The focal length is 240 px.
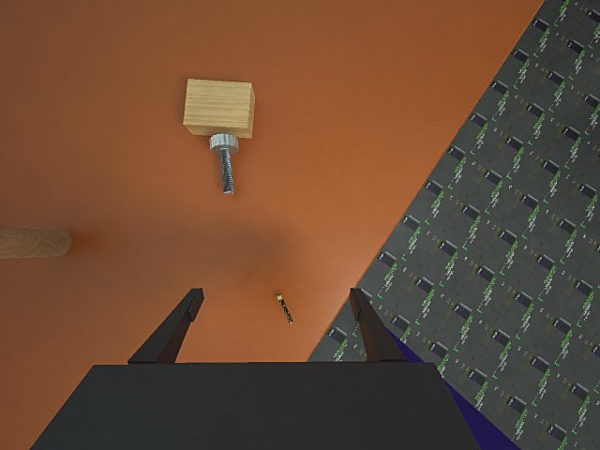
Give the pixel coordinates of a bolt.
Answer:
(284, 307)

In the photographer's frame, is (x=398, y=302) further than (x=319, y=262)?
Yes

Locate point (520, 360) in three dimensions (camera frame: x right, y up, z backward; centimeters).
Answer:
(79.4, -48.7, -87.4)

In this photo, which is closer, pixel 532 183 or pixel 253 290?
pixel 253 290

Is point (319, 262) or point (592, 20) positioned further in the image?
point (592, 20)

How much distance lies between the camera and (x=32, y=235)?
186mm

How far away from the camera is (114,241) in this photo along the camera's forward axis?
0.714ft

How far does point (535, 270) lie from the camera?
2.963ft

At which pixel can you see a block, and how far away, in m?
(219,108), 0.207 m

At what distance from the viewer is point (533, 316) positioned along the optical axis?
0.888 metres

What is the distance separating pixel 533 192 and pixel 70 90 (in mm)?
1311

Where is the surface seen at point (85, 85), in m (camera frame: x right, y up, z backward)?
(-0.202, 0.131, -0.230)

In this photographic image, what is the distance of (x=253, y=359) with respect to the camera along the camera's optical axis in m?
0.210

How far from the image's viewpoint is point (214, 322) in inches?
8.37

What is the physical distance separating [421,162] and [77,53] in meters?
0.343

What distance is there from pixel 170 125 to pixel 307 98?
13.2cm

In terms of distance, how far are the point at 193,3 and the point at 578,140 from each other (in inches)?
54.85

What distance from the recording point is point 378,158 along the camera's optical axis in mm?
228

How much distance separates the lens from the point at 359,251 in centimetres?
22.0

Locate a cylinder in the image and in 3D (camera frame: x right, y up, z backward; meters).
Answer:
[33, 241], at (-0.203, -0.013, -0.186)
